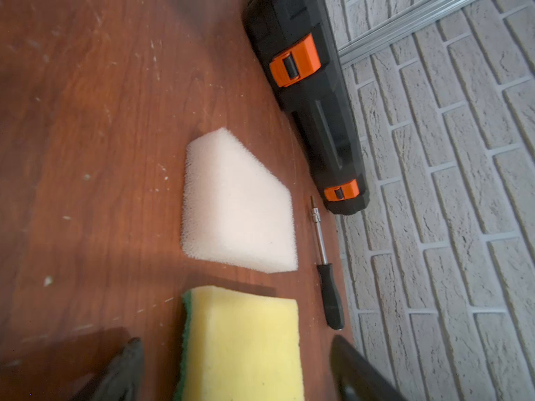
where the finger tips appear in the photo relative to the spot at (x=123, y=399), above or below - Above
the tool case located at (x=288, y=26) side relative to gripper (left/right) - Right
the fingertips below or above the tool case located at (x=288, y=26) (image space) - Below
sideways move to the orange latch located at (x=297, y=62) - Right by 7 cm
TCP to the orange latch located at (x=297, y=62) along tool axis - 26 cm
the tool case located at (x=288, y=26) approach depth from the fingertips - 25 cm
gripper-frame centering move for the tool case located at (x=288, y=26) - Right by 5 cm / up by 14 cm
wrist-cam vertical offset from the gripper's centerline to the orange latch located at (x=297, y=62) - Up by 11 cm
